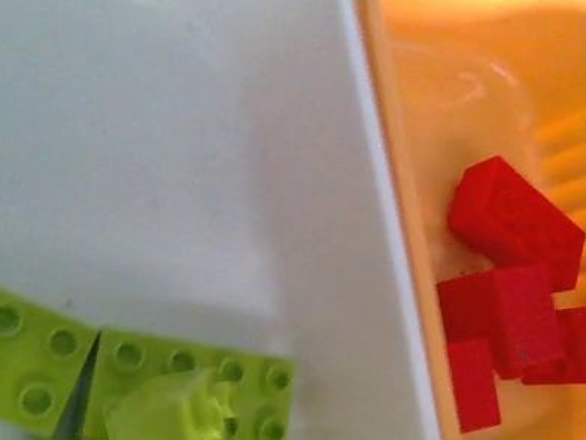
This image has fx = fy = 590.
Seen from the camera, the tray floor at (x=109, y=78) lies at a depth of twenty centimetres.
Seen from the camera, point (x=84, y=214) lies at a depth of nineteen centimetres.
Seen from the camera, point (x=416, y=205) lies at a depth of seventeen centimetres.
Seen from the camera, point (x=319, y=91) lies at a depth of nineteen centimetres.
